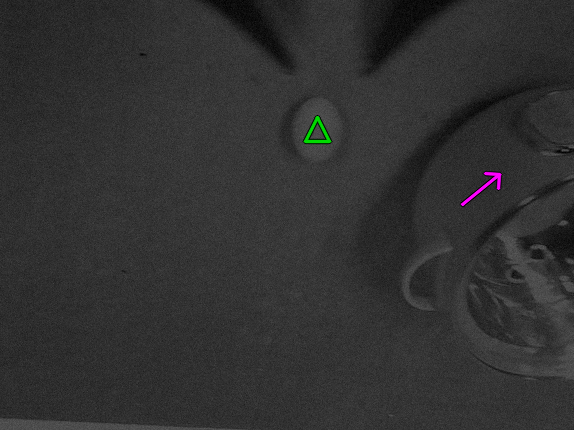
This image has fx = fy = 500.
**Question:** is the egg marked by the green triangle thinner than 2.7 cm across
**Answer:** Nope

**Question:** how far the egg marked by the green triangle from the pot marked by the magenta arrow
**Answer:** 14.8 cm

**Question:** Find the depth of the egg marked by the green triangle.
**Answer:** 41.6 cm

